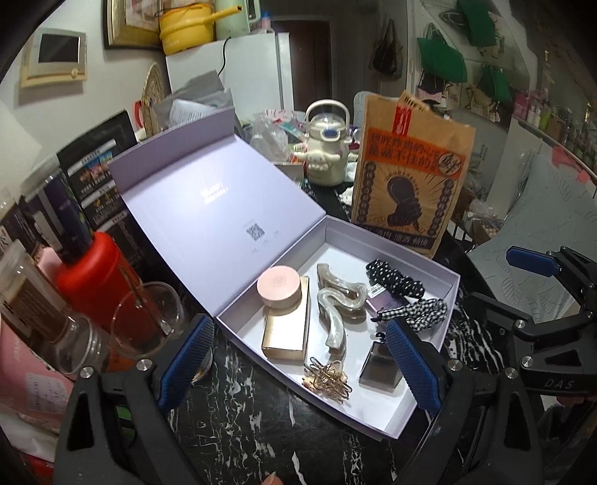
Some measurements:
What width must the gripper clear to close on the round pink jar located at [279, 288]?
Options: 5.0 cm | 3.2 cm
5.0 cm
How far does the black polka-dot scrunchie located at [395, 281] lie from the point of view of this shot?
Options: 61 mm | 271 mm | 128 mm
271 mm
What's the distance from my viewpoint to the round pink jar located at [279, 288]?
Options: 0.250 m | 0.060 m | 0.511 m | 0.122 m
0.250 m
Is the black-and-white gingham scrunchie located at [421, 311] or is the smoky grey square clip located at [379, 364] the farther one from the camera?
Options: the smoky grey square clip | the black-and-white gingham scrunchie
the black-and-white gingham scrunchie
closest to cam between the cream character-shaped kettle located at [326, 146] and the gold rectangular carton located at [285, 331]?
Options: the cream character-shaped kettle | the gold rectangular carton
the gold rectangular carton
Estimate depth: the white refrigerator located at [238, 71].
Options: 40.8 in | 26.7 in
26.7 in
